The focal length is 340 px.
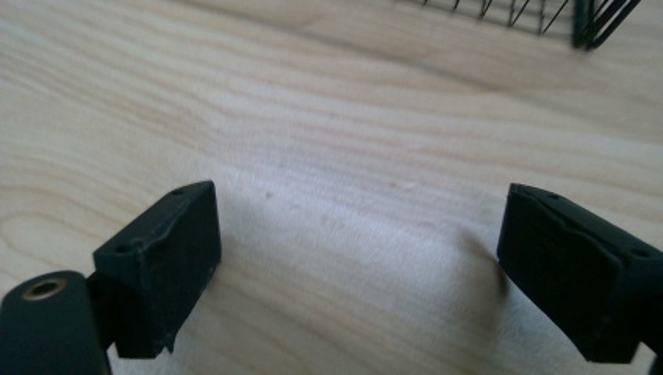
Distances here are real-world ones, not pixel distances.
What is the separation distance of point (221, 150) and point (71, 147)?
5.2cm

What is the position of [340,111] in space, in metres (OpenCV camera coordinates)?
(0.003, -0.028, 0.126)

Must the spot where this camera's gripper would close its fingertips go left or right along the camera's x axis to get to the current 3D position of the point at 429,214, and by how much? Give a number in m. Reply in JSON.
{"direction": "right", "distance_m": 0.022}

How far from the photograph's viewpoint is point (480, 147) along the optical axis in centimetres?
12.0

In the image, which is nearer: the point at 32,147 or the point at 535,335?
the point at 535,335

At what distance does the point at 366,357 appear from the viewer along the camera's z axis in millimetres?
89

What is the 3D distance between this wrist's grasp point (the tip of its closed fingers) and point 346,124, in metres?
0.031

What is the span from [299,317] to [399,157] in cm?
6.1

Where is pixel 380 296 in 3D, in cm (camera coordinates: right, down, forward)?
(1.4, 3.1, 9.6)

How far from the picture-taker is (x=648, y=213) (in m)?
0.110

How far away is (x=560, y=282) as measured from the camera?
7.0 cm

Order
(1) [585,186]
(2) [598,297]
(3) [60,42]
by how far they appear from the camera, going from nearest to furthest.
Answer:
(2) [598,297] → (1) [585,186] → (3) [60,42]

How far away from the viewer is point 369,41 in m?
0.143

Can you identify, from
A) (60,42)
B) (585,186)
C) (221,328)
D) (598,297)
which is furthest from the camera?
(60,42)

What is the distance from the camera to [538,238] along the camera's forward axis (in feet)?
0.250

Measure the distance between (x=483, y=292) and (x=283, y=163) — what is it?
73mm

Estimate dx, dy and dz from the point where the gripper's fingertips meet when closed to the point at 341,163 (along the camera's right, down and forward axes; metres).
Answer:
(-0.005, -0.015, 0.003)

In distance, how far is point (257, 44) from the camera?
5.55 inches

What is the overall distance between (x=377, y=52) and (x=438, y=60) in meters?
0.025

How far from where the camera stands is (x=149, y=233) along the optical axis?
0.062 meters

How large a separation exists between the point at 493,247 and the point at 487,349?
0.029 m

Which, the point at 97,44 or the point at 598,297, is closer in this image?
the point at 598,297

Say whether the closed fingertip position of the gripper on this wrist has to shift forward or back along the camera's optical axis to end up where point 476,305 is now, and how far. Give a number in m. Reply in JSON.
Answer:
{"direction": "back", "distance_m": 0.017}

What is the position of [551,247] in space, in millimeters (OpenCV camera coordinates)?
(47, 13, 72)

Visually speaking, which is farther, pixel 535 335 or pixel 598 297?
pixel 535 335

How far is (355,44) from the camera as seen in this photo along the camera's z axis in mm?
142

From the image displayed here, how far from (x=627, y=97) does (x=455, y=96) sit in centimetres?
6.8
